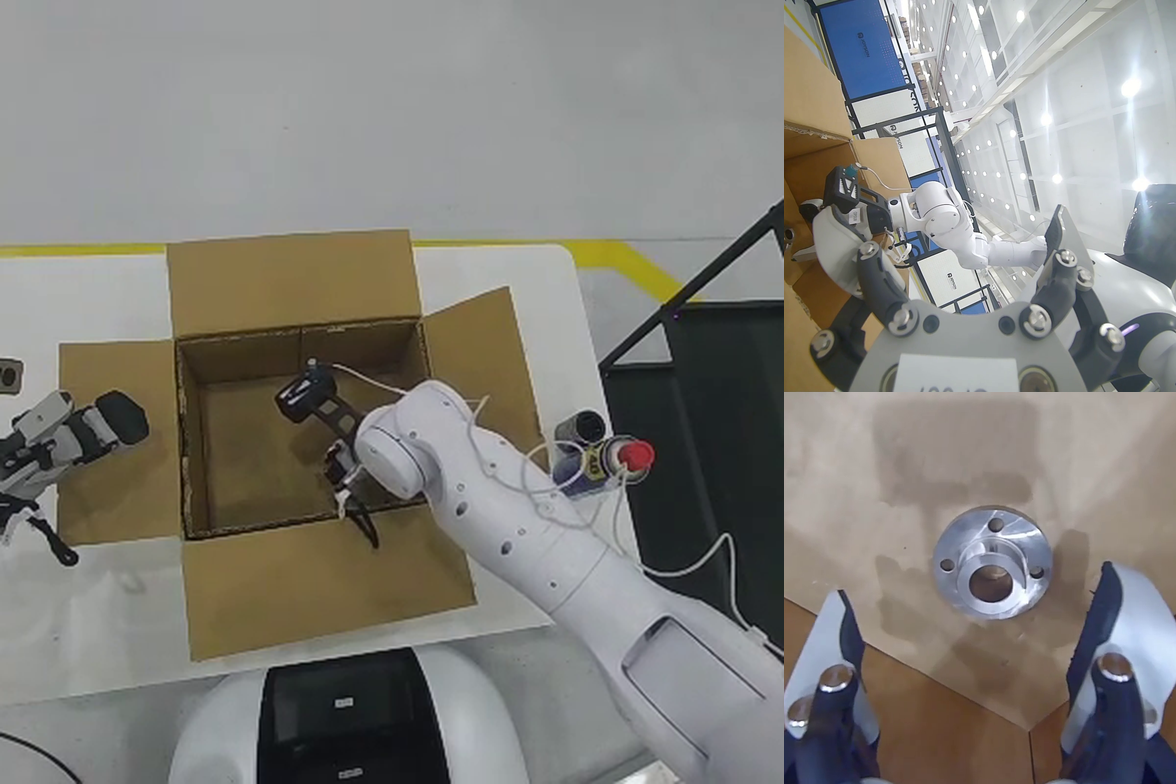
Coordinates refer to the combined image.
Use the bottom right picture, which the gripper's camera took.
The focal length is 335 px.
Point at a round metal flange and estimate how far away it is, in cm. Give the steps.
Position in the image: (995, 569)
Opposite edges: (933, 563), (1051, 563)
Size in the image = 1051 - 933 = 118 px
Real size ≈ 5.5 cm
Depth = focal length · real size / size in the image = 335 · 5.5 / 118 = 15.6 cm
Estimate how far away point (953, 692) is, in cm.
20.7
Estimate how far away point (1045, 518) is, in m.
0.151
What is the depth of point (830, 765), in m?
0.068
